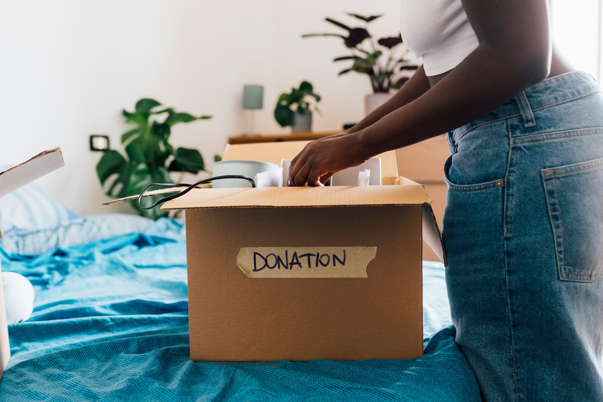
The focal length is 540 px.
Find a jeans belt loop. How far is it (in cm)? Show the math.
Pixel: (525, 109)
Opposite edges: (520, 92), (531, 126)
Size in the image = √((531 - 520)² + (126 - 92)²) = 36 px
Actual size ≈ 5.7 cm
Distance from the camera = focal length × actual size / size in the image = 540 × 5.7 / 36 = 85.5 cm
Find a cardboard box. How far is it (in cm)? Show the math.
Pixel: (306, 267)
Opposite edges: (188, 270), (444, 255)
Size in the image = √((444 - 188)² + (270 - 255)²) = 256 px
Actual size ≈ 41.7 cm
Distance from the camera = focal length × actual size / size in the image = 540 × 41.7 / 256 = 88.0 cm
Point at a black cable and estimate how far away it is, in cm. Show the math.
Pixel: (187, 189)
Opposite edges: (136, 201), (250, 177)
Size in the image = √((250 - 136)² + (201 - 177)²) = 116 px
Actual size ≈ 18.3 cm
Distance from the camera = focal length × actual size / size in the image = 540 × 18.3 / 116 = 85.2 cm
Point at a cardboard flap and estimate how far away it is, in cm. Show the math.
Pixel: (298, 196)
Opposite edges: (163, 205), (425, 194)
Size in the image = √((425 - 163)² + (205 - 194)²) = 262 px
Actual size ≈ 39.3 cm
Distance from the camera = focal length × actual size / size in the image = 540 × 39.3 / 262 = 81.0 cm
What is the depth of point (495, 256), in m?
0.85
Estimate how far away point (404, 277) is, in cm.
87.0
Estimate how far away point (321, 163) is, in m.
0.92
